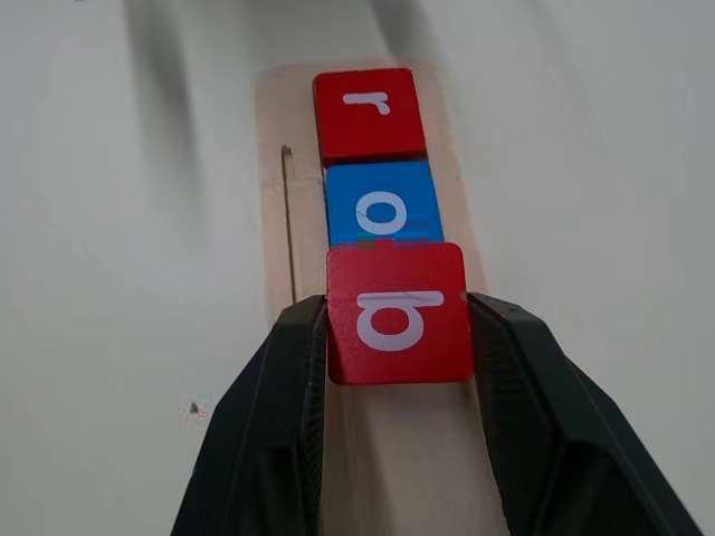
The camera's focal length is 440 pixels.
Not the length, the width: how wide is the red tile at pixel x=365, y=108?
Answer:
1.1 inches
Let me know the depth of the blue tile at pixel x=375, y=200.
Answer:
4.5 inches
